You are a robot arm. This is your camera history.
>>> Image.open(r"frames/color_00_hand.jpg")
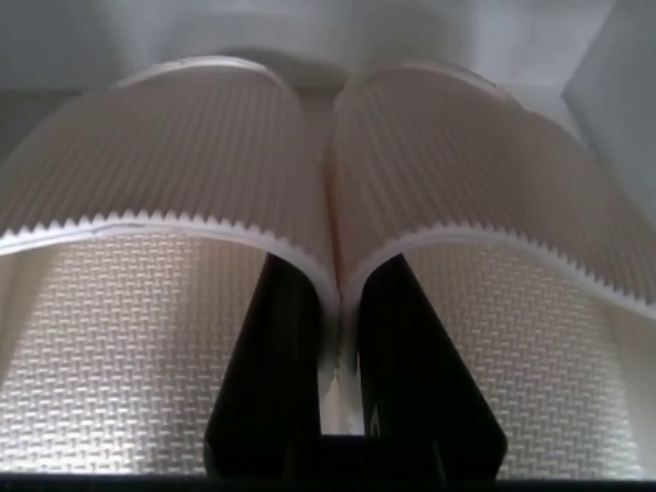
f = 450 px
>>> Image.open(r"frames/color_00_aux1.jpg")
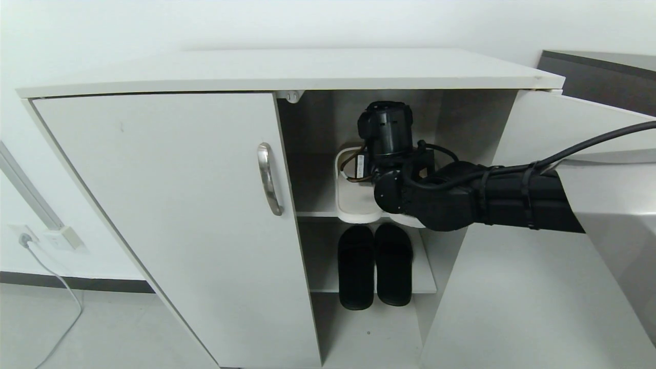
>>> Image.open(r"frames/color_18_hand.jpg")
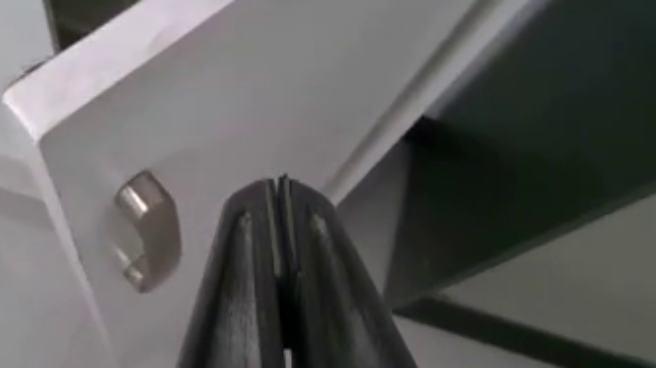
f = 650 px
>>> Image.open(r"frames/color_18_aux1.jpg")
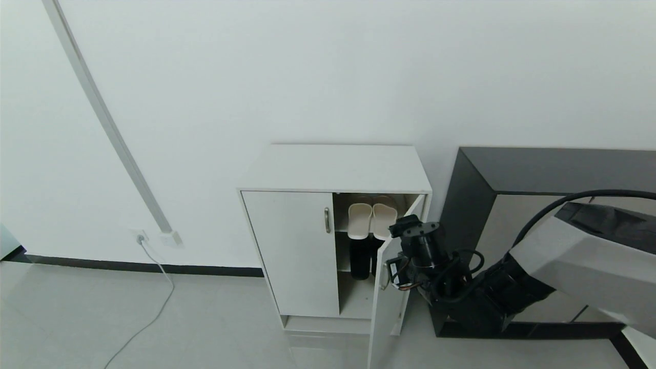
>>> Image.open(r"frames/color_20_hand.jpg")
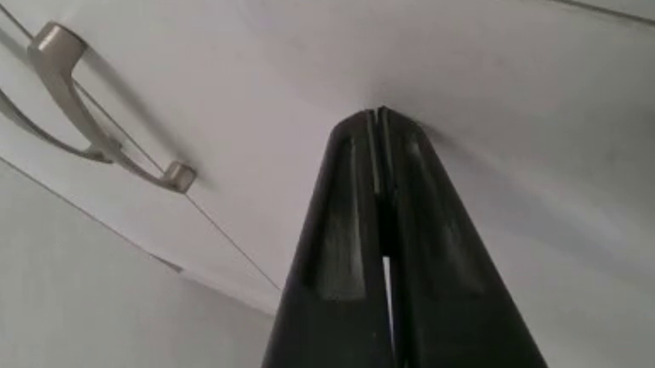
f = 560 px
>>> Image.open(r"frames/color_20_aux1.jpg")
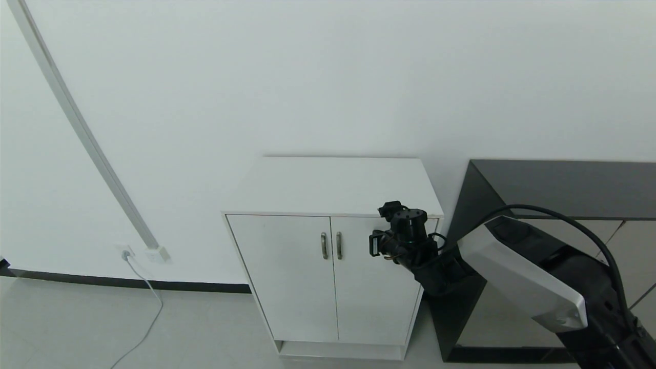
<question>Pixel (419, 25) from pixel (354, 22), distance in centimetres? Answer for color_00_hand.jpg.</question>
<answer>3.4cm</answer>
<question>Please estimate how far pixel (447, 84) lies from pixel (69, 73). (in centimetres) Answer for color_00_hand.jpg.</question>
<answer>Somewhere around 20.3cm.</answer>
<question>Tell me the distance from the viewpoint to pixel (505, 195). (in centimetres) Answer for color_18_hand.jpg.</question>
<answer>Approximately 72.1cm.</answer>
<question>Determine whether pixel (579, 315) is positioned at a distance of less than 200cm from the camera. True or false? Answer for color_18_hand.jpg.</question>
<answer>True</answer>
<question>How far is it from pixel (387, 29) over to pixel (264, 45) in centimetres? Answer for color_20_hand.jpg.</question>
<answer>approx 3.9cm</answer>
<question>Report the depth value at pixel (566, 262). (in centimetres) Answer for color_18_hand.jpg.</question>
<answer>It's about 71.4cm away.</answer>
